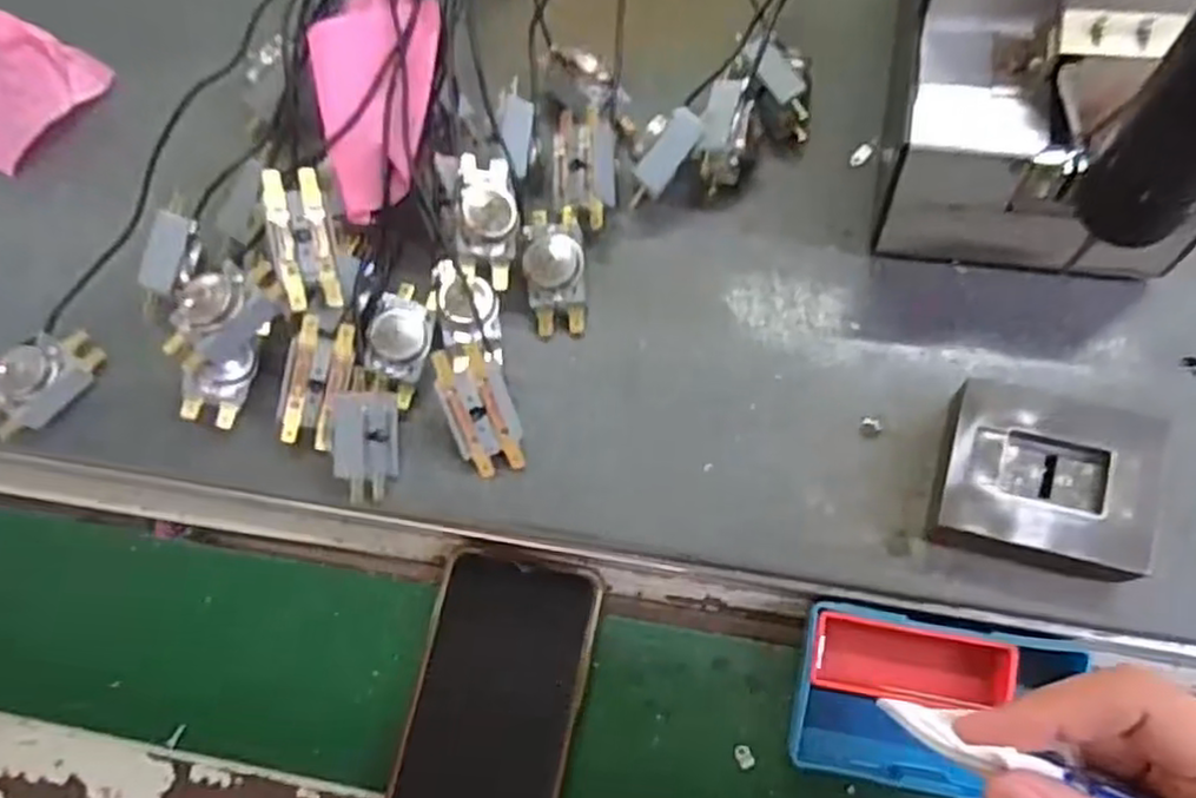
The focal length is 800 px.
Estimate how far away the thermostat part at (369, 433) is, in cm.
35.9
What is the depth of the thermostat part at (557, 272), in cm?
37.7
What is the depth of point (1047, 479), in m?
0.317
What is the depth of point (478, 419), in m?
0.354
